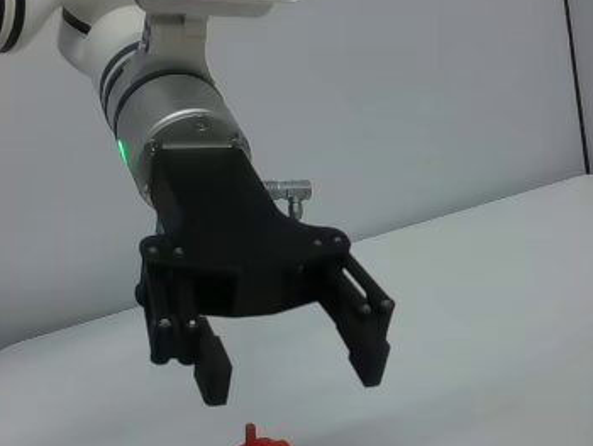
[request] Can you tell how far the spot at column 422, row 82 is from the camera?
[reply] 940 mm
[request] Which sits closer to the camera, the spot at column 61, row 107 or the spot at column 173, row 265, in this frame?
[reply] the spot at column 173, row 265
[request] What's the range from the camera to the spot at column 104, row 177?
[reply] 874 mm
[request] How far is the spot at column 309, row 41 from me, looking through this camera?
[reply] 899 mm
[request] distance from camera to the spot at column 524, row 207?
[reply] 939 mm
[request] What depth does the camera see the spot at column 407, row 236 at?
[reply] 936 mm
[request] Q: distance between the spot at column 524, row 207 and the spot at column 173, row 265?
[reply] 593 mm
